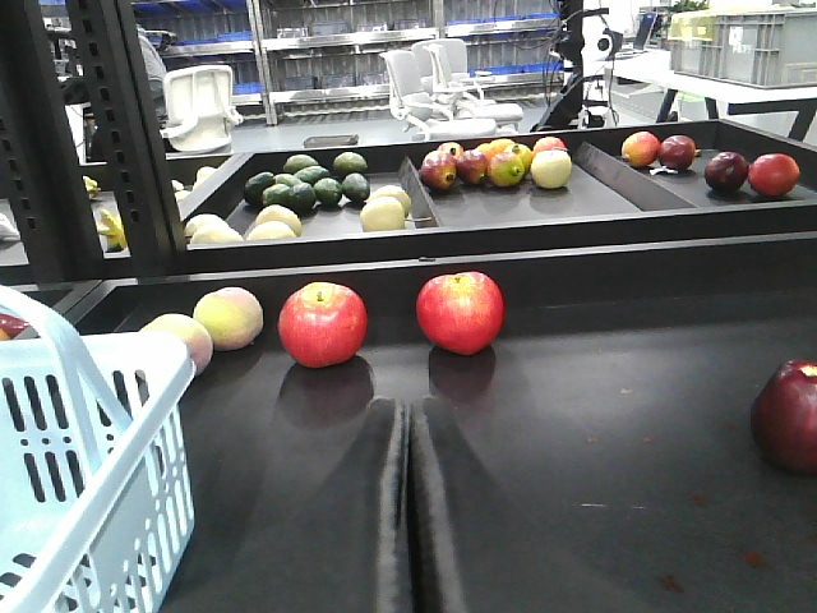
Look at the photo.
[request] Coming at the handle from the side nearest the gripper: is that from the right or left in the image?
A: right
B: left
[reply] A
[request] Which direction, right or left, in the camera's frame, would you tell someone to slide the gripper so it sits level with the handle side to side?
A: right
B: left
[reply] B
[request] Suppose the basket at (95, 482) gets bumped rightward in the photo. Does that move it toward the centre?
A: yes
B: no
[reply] A
